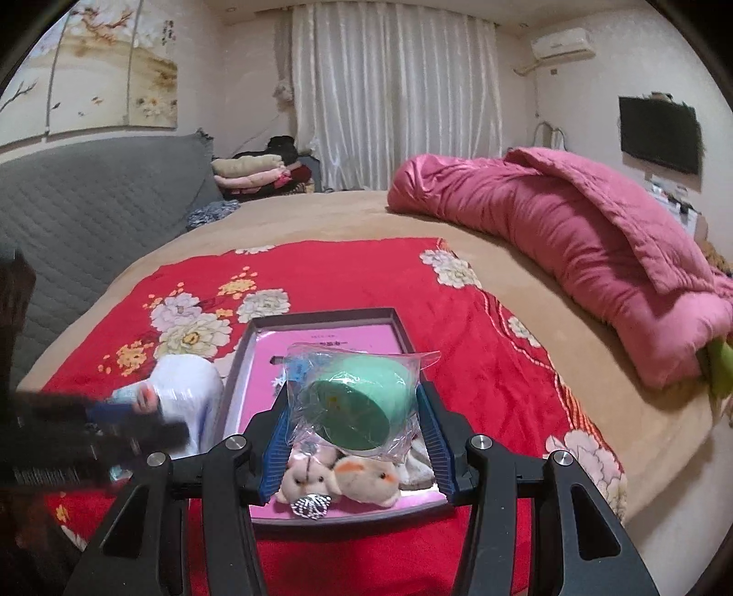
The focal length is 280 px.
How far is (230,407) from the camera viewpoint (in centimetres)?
28.4

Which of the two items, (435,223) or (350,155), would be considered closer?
(435,223)

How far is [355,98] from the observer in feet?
7.14

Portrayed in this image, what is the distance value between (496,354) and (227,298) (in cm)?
51.8

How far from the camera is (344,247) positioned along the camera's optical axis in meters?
0.72

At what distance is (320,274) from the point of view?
0.61 metres

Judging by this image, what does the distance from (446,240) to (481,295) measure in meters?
0.37

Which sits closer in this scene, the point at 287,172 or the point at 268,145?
the point at 287,172

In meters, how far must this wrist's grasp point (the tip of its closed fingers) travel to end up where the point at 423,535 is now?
0.16

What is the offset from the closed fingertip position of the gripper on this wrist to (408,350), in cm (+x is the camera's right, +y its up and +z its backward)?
(6.0, -1.1, -23.5)

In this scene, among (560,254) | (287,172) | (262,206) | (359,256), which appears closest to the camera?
(560,254)

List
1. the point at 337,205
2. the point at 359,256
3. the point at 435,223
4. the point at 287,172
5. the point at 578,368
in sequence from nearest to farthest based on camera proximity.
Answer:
1. the point at 578,368
2. the point at 359,256
3. the point at 435,223
4. the point at 337,205
5. the point at 287,172

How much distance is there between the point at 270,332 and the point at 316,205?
108.4cm

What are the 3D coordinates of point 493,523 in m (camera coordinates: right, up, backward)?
(0.029, -0.045, -0.044)

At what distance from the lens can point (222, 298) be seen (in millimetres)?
552

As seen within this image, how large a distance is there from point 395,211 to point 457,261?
620mm

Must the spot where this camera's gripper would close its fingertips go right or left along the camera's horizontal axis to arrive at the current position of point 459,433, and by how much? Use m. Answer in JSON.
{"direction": "right", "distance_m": 0.031}

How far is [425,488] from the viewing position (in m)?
0.21

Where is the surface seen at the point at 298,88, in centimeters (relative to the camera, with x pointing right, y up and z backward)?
(-60.2, 215.5, -201.1)

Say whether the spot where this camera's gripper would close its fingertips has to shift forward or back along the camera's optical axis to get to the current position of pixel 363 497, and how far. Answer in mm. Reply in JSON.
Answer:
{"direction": "forward", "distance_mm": 66}

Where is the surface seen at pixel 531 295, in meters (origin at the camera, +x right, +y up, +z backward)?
(0.360, 0.041, -0.524)

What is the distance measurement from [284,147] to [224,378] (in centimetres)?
257.4

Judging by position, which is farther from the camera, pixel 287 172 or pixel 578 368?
pixel 287 172

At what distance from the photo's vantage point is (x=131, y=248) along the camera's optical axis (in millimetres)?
839

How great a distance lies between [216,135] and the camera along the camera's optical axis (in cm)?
202.5

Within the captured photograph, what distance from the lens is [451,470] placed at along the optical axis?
0.225 feet

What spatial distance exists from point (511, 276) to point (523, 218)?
184mm
